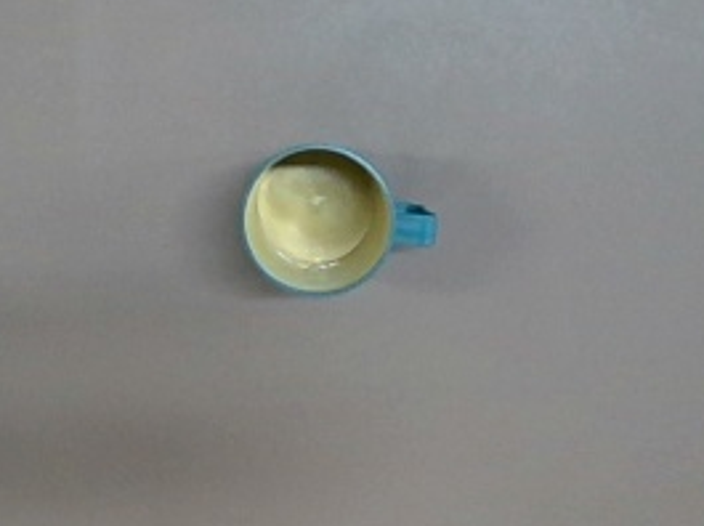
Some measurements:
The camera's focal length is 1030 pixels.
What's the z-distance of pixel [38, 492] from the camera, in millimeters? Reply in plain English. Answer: The camera sees pixel [38, 492] at a depth of 654 millimeters.
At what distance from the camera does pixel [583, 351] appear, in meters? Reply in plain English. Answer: Pixel [583, 351] has a depth from the camera of 0.658 meters.
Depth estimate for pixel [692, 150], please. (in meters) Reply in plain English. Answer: The distance from the camera to pixel [692, 150] is 0.643 meters.
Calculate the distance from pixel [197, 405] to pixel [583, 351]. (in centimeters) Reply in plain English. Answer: The vector from pixel [197, 405] to pixel [583, 351] has a length of 24.6 centimeters.
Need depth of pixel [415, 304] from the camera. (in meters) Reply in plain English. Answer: Seen from the camera, pixel [415, 304] lies at a depth of 0.649 meters.
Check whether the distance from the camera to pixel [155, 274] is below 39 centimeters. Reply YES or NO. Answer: NO.
